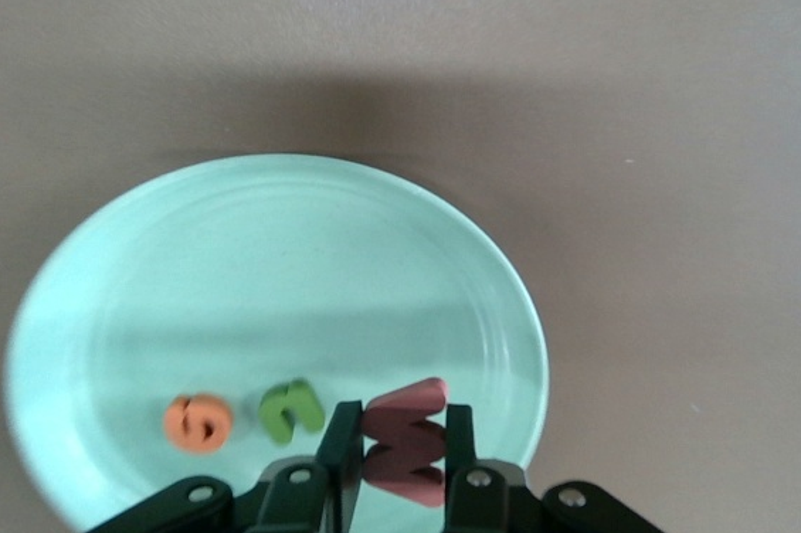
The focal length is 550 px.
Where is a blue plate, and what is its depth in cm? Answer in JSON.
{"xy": [236, 277], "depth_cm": 21.0}
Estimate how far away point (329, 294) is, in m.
0.218
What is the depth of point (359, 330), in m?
0.225
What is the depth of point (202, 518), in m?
0.104
